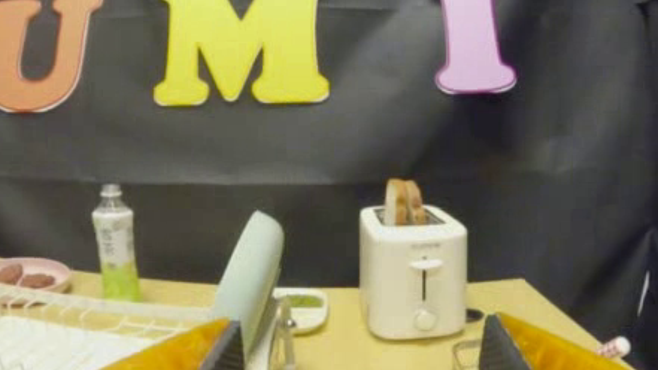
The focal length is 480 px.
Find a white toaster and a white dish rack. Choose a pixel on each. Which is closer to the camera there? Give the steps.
White toaster: at (408, 254), depth ≈ 54.5 cm
White dish rack: at (9, 339), depth ≈ 39.5 cm
Comparison: 39.5 < 54.5
Closer to the camera: white dish rack
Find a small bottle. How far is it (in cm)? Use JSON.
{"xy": [109, 217], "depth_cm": 58.7}
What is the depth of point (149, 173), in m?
0.859
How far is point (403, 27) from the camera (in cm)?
93.3
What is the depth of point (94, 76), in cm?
85.4
